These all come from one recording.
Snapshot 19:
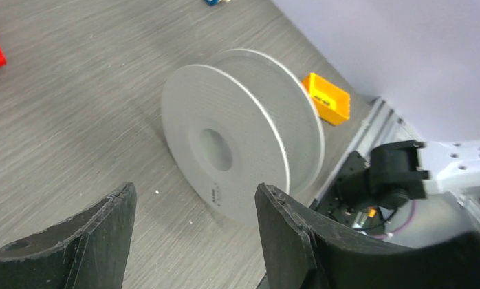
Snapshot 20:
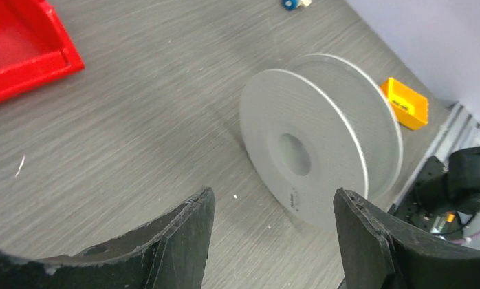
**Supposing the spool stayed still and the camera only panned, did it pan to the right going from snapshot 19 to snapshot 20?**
no

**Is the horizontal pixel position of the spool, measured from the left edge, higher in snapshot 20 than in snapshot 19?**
yes

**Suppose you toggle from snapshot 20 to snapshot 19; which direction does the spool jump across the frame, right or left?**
left

